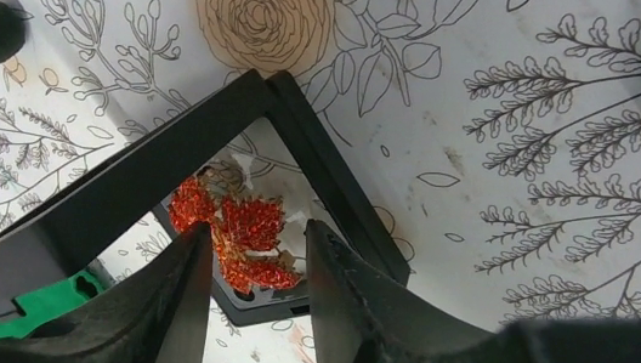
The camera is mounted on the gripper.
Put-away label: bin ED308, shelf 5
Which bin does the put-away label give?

The label gives bin ED308.

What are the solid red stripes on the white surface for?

The white surface has line-drawn plants and flowers on it, not solid red stripes.

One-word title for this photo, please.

Glitter

what depth is point (88,329) at
(in metres) No need to be exact. Number only.

0.07

Please tell me the depth of point (89,33) as seen from the camera. (in metres) No need to be exact. Number only.

0.16

Which is the far one, the point at (106,197) or the point at (245,233)?

point at (245,233)

How far does point (390,176) lie from the point of view of this shot in metres? No need to be exact. Number only.

0.14

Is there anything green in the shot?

Yes, at the lower left.

